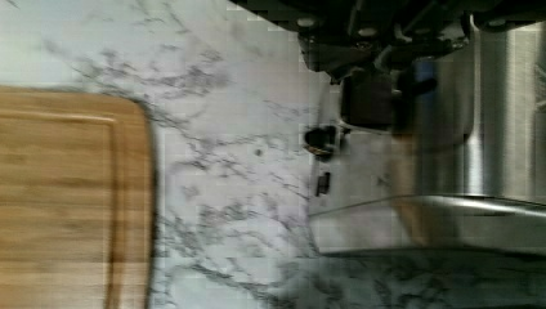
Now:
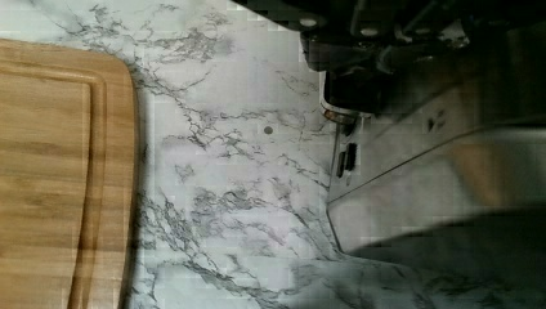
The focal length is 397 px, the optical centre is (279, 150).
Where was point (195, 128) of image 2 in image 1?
[197, 154]
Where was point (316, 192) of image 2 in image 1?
[298, 203]
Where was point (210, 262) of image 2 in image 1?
[213, 264]
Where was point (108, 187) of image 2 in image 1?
[131, 211]
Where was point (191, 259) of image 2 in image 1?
[198, 263]
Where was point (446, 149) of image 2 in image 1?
[388, 202]
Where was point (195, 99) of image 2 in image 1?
[196, 129]
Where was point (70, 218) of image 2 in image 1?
[100, 238]
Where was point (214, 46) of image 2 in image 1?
[211, 81]
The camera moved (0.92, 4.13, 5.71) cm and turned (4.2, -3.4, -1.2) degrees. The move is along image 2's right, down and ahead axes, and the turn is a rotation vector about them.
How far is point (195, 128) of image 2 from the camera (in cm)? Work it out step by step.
Same point in image 1: (197, 154)
Lens distortion: small
With the camera's turn undone = (197, 154) rotated by (-4.2, 3.4, 1.2) degrees = (221, 182)
Shift in y = 182 - 128 = 54 px
Pixels from centre = 182 - 150 = 32 px
Depth = (focal length * move down - pixels from centre * move ahead) / shift = (397 * 4.13 - 32 * 5.71) / 54 = (1639.61 - 182.72) / 54 = 1456.89 / 54 = 27.0 cm
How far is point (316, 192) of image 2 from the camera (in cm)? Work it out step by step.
Same point in image 1: (298, 203)
Lens distortion: small
With the camera's turn undone = (298, 203) rotated by (-4.2, 3.4, 1.2) degrees = (321, 234)
Shift in y = 234 - 192 = 42 px
Pixels from centre = 234 - 150 = 84 px
Depth = (focal length * move down - pixels from centre * move ahead) / shift = (397 * 4.13 - 84 * 5.71) / 42 = (1639.61 - 479.64) / 42 = 1159.97 / 42 = 27.6 cm
